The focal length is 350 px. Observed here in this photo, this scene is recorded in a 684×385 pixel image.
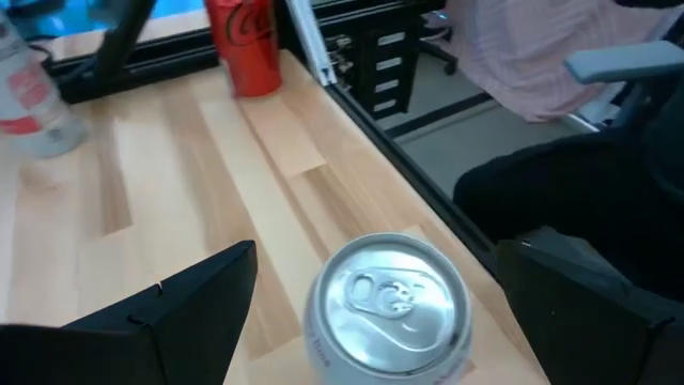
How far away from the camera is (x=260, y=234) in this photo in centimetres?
29.5

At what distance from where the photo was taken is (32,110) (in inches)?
12.23

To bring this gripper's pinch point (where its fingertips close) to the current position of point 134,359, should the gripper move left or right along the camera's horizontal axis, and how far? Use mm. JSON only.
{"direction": "left", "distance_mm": 43}

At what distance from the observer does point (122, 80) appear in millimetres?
411

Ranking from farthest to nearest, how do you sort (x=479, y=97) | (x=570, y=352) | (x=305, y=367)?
(x=479, y=97) > (x=305, y=367) > (x=570, y=352)

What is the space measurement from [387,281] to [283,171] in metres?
0.223

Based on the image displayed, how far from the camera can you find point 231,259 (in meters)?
0.090

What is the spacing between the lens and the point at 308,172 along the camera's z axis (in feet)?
1.112

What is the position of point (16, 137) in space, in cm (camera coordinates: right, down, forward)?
(-30.9, -5.5, 32.2)

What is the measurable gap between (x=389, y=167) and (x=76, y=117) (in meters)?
0.326

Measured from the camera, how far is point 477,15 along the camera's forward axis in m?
1.843

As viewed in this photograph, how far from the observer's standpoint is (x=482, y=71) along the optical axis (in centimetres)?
192.9

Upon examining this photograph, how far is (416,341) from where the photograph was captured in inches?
5.01

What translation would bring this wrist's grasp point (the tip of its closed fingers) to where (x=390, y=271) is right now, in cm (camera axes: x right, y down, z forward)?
(0.9, 1.2, 3.2)

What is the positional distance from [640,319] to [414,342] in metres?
0.079

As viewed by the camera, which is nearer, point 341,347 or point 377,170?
point 341,347

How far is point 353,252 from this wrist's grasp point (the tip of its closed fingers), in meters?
0.039

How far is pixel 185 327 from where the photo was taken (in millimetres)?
68

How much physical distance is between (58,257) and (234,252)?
26.8 centimetres

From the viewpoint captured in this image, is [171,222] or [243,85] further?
[243,85]

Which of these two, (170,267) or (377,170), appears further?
(377,170)

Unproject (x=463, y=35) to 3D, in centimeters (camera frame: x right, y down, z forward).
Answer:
(67.7, -91.5, 196.3)

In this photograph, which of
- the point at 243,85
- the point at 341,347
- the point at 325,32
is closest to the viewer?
the point at 341,347

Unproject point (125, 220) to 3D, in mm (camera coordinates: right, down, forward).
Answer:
(-189, 21, 297)

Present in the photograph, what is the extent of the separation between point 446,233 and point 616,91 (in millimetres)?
1721

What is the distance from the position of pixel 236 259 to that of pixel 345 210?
219mm

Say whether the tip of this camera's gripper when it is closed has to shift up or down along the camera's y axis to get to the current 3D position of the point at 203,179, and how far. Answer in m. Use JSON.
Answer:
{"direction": "up", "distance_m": 0.036}
